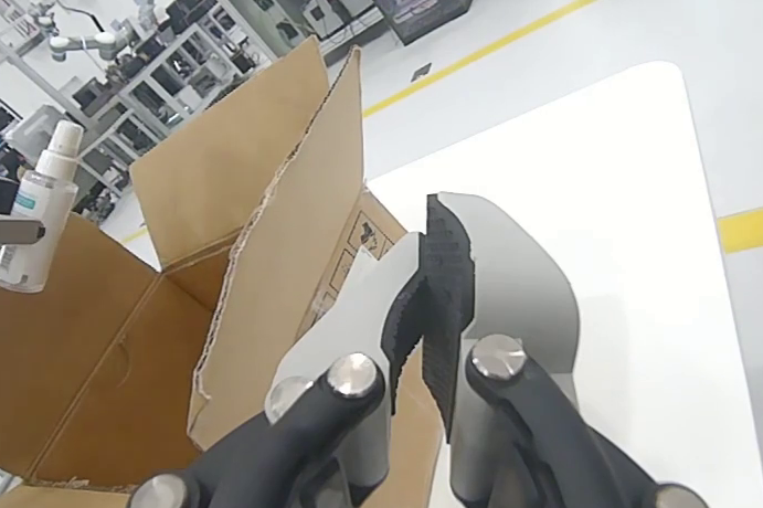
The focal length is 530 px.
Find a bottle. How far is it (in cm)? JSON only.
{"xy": [46, 193], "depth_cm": 41.7}
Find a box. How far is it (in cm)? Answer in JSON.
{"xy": [101, 379], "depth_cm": 49.6}
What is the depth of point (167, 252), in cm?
55.9
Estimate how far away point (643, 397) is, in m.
0.34
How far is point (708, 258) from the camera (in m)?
0.37
